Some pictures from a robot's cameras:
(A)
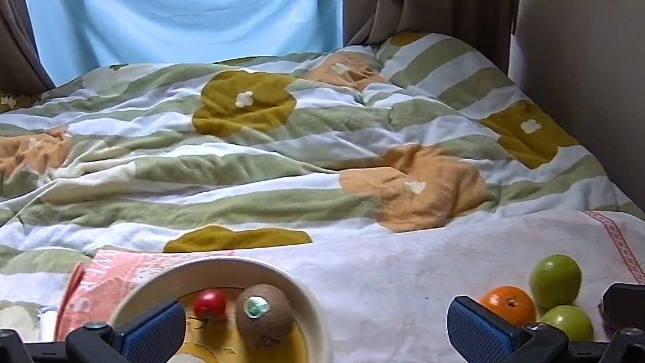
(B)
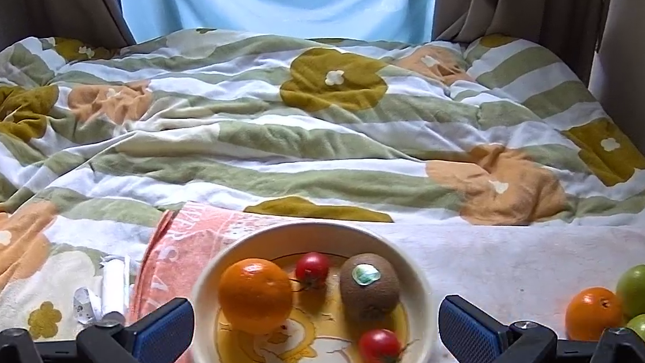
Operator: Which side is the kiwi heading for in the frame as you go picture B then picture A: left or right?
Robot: Left.
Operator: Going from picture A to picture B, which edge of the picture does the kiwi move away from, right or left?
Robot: Left.
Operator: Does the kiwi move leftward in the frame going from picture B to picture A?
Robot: Yes.
